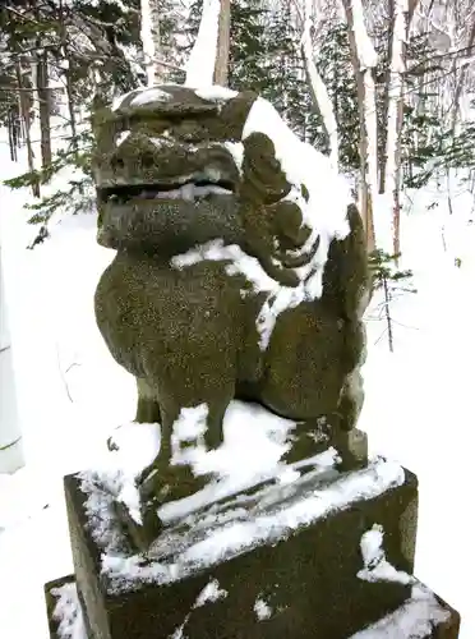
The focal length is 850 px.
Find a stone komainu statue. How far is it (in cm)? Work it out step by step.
Position in the image: (227, 266)
Opposite edges: (162, 86), (300, 458)
Size in pixels = √((300 − 162)² + (458 − 86)²) = 397 px
Real size ≈ 72.0 cm
Distance = focal length × real size ÷ size in pixels = 850 × 72.0 ÷ 397 = 154.2 cm
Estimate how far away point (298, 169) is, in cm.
159.7
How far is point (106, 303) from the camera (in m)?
1.585
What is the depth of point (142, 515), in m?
1.561
